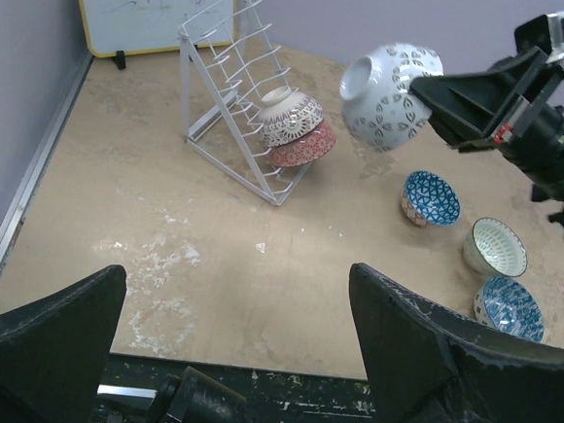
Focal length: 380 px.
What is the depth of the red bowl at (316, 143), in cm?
58.7
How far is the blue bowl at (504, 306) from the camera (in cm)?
64.6
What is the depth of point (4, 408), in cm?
7.8
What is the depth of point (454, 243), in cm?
73.2
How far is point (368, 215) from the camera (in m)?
0.701
